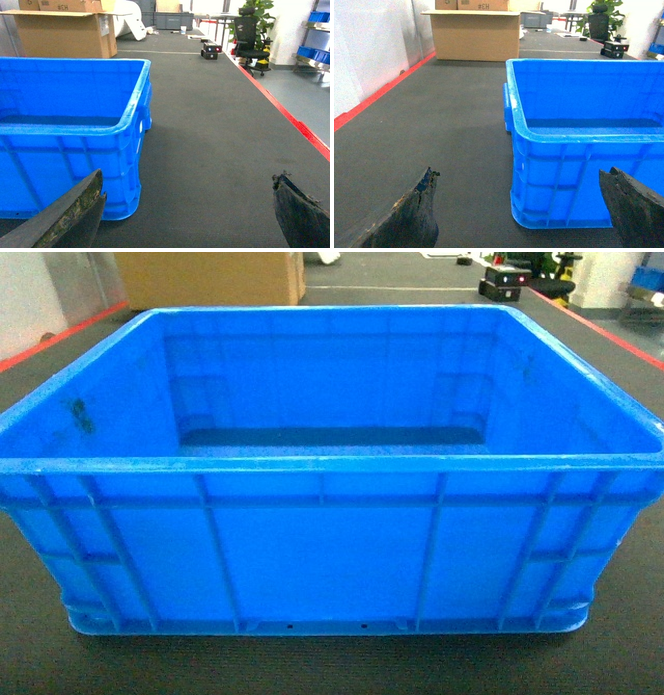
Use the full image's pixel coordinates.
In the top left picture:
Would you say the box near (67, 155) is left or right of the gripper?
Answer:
left
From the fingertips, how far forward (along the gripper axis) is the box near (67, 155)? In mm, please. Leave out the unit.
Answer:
120
